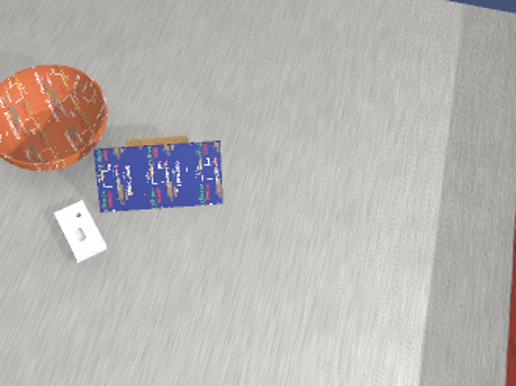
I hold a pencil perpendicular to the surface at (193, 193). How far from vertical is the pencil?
approximately 53°
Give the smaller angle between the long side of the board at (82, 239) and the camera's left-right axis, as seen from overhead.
approximately 59°
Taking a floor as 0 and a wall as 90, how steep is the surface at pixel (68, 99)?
approximately 39°
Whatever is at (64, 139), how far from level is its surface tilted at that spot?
approximately 0°
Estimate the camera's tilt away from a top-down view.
approximately 31°
